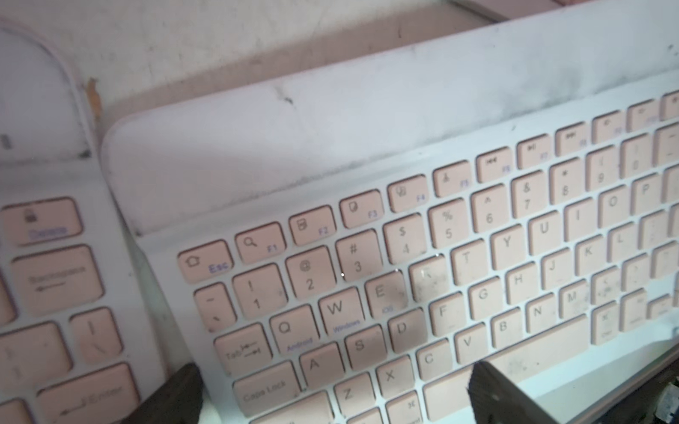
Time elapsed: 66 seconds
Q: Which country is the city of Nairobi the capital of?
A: Nairobi is the capital of Kenya.
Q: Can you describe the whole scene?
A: Two white keyboards with pinkish keys lie next to each other on a pale surface, with only part of the left one in view. The keyboards have some smudges and dark marks on their white casings. Dark, blurry gripper tips poke in at the bottom edge.
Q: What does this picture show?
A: It shows two white keyboards with pale pink keys lying side by side, seen close up from above.
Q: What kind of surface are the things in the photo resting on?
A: They are resting on a pale, off-white surface.
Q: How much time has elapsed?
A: 66 seconds have elapsed.
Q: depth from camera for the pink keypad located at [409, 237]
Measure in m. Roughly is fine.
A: 0.10 meters
